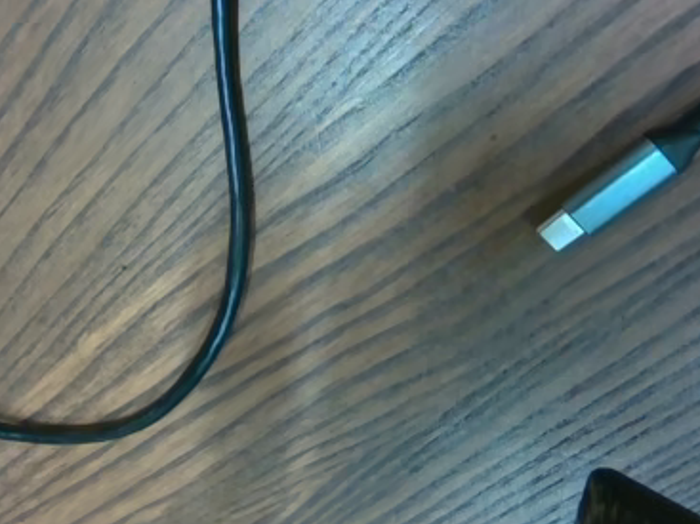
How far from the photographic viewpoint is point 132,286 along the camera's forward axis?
0.164m

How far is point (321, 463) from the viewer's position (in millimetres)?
166

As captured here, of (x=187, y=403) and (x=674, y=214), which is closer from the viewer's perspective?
(x=674, y=214)

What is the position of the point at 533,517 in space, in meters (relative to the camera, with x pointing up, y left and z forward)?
(-0.064, -0.045, 0.159)

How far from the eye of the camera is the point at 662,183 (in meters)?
0.129

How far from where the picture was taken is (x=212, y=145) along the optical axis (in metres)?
0.151

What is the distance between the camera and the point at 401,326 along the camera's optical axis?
15.3 cm

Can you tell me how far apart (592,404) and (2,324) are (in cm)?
16.3

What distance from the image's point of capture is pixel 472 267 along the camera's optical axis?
14.7 cm

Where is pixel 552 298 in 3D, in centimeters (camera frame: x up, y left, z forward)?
(-0.8, -4.5, 14.5)

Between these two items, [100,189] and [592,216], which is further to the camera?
[100,189]

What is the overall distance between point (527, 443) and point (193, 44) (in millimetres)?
126

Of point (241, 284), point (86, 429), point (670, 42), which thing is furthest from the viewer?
point (86, 429)

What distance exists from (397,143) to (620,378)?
73 mm

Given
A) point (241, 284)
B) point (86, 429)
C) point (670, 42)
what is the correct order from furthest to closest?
point (86, 429) > point (241, 284) > point (670, 42)

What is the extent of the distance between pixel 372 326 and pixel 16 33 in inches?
4.73

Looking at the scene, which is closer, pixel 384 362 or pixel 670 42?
pixel 670 42

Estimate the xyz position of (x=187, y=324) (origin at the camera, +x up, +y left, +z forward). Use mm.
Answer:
(-17, 44, 164)

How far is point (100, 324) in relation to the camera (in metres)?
0.169

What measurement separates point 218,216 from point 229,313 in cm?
2.5

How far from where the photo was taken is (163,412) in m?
0.170

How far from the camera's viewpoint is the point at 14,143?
0.161 m

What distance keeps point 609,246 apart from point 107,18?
5.11 inches
